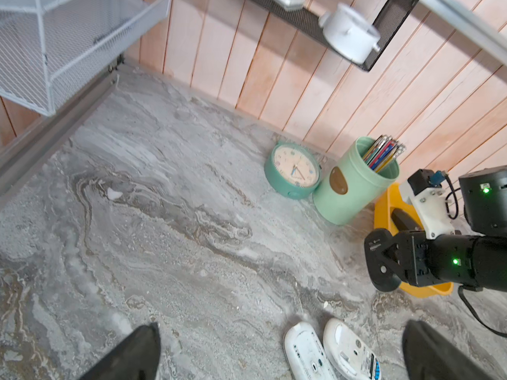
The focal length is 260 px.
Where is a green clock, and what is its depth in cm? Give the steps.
Location: (291, 166)
Edge pixels: (268, 156), (316, 186)
Apparent size = √((316 - 268)² + (186 - 156)²) = 57 px
True size ≈ 11.6 cm
Distance from the camera = focal length × true size / apparent size = 260 × 11.6 / 57 = 52.9 cm
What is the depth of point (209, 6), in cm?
51.5
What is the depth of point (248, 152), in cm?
56.4
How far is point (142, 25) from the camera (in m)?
0.420
